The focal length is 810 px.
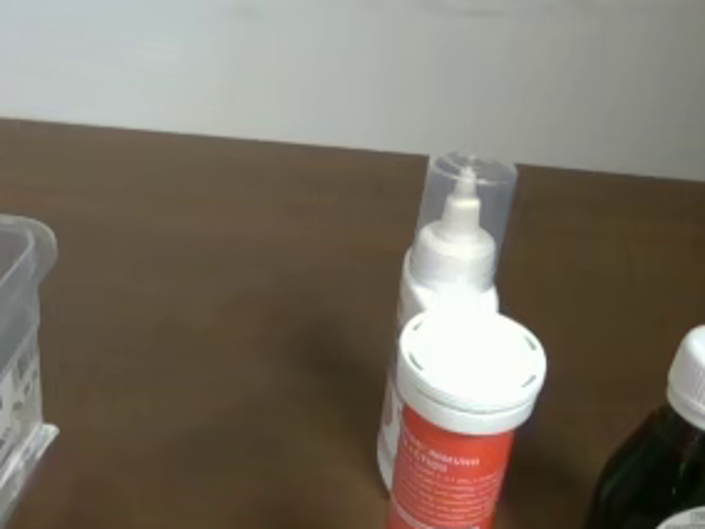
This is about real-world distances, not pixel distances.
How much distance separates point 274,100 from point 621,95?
26.0 centimetres

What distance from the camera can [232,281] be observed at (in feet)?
1.479

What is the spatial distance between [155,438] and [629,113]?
43.6 cm

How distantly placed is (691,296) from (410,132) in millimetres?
241

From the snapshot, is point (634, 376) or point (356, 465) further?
point (634, 376)

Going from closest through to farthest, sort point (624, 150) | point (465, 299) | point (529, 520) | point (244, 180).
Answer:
point (465, 299) < point (529, 520) < point (244, 180) < point (624, 150)

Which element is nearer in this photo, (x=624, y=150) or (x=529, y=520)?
(x=529, y=520)

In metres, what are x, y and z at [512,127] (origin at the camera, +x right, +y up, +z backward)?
(0.122, 0.105, -0.616)

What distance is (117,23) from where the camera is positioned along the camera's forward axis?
58.2cm

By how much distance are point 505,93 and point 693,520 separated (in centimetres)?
40.6

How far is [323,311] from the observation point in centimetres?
43.4

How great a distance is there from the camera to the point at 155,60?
23.43 inches

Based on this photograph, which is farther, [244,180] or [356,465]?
[244,180]

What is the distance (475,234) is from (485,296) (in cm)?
2.2

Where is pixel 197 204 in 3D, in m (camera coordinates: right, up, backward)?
(-0.102, 0.039, -0.526)

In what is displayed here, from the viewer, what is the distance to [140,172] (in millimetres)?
559

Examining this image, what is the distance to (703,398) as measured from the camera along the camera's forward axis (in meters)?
0.235

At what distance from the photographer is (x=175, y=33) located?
58.5 centimetres

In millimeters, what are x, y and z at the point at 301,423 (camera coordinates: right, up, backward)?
(-23, -70, -359)

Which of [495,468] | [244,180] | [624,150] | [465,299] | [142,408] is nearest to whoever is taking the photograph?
[495,468]

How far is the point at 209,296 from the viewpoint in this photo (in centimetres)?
43.7

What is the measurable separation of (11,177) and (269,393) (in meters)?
0.277

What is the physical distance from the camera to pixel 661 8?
1.866 ft
